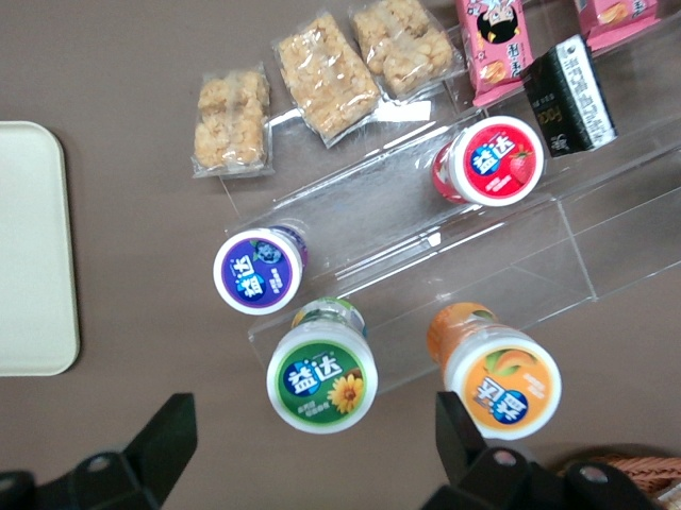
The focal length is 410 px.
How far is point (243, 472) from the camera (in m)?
0.451
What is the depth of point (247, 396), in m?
0.443
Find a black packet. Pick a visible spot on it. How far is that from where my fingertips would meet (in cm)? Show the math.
Where the fingertips would meet: pixel (319, 396), depth ≈ 15.5 cm
Black packet: pixel (561, 84), depth ≈ 27.1 cm
Ahead = object depth − fingertip depth = 27.1 − 15.5 = 11.6 cm
Right of the fingertips ≈ 15.4 cm
Down from the fingertips ≈ -16.8 cm
Distance = √(ahead² + right² + down²) = √(11.6² + 15.4² + (-16.8)²) = 25.6 cm
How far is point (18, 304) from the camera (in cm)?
43.4
